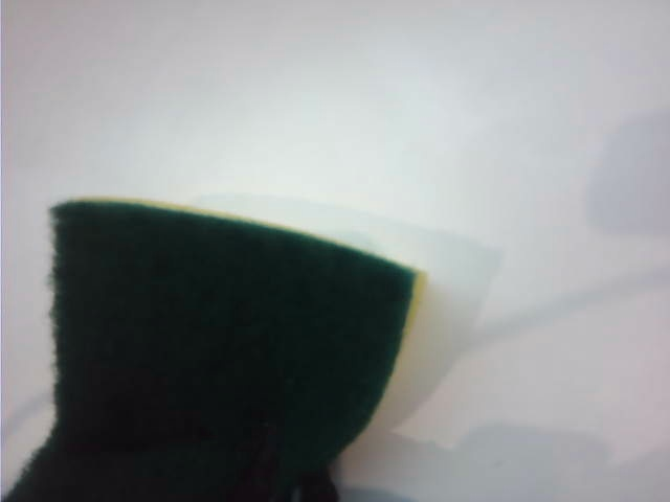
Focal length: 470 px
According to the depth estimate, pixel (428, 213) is 10.3 centimetres from the camera.
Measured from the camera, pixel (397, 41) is 11.0 centimetres away.
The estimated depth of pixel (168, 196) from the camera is 12.1 centimetres.
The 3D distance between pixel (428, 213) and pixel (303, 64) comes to 4.9 centimetres.
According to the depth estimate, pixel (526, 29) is 10.3 centimetres from the camera.
